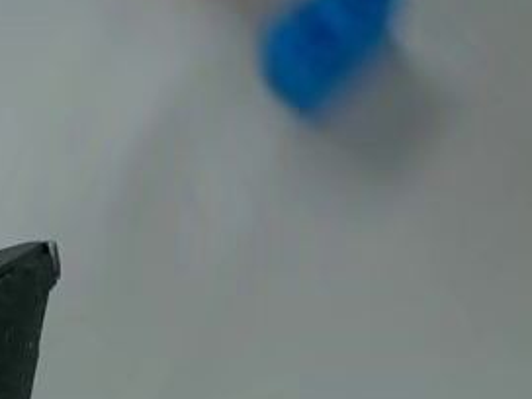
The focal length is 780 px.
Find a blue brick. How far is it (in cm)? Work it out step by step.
Position in the image: (319, 45)
Endpoints: (297, 2), (365, 70)
Size in the image = √((365 - 297)² + (70 - 2)²) = 96 px
Physical size ≈ 2.5 cm
Distance from the camera = focal length · physical size / size in the image = 780 · 2.5 / 96 = 20.3 cm
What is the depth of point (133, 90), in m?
0.198
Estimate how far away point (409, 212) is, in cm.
18.3
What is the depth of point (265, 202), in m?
0.185
